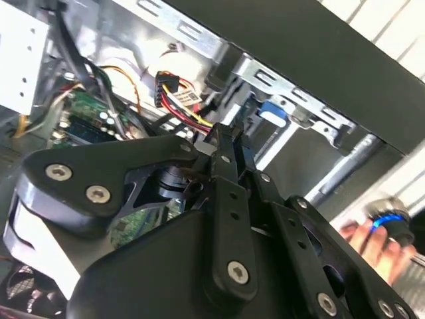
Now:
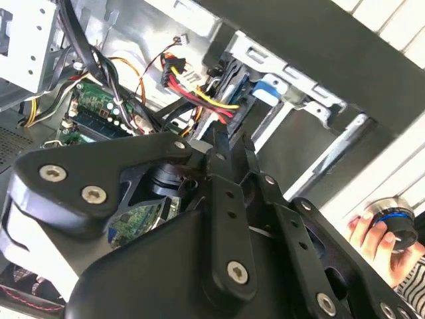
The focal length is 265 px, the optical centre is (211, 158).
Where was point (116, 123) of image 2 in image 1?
[110, 133]
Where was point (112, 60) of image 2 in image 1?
[105, 69]
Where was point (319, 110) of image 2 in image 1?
[326, 129]
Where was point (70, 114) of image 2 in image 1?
[62, 125]
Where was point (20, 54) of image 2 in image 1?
[9, 76]
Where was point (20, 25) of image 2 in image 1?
[10, 46]
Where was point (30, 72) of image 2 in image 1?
[22, 94]
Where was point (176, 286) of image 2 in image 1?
on the gripper
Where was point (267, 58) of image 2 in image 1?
[275, 80]
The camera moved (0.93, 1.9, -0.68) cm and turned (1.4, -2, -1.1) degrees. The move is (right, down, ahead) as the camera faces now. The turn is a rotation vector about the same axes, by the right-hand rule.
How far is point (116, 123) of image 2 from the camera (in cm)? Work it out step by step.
In image 1: (110, 133)
Lens distortion: small
Without the rotation = (110, 133) rotated by (-1.4, 2, 1.1) degrees = (121, 138)
Shift in y = 138 − 123 = 15 px
Pixels from centre = 138 − 158 = -20 px
Depth = (focal length × move down − pixels from centre × move ahead) ÷ shift = (265 × 1.9 − (-20) × (-0.68)) ÷ 15 = (503.5 − 13.6) ÷ 15 = 489.9 ÷ 15 = 32.7 cm
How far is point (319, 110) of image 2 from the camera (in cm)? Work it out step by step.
In image 1: (326, 129)
Lens distortion: small
Without the rotation = (326, 129) rotated by (-1.4, 2, 1.1) degrees = (337, 137)
Shift in y = 137 − 110 = 27 px
Pixels from centre = 137 − 158 = -21 px
Depth = (focal length × move down − pixels from centre × move ahead) ÷ shift = (265 × 1.9 − (-21) × (-0.68)) ÷ 27 = (503.5 − 14.28) ÷ 27 = 489.22 ÷ 27 = 18.1 cm
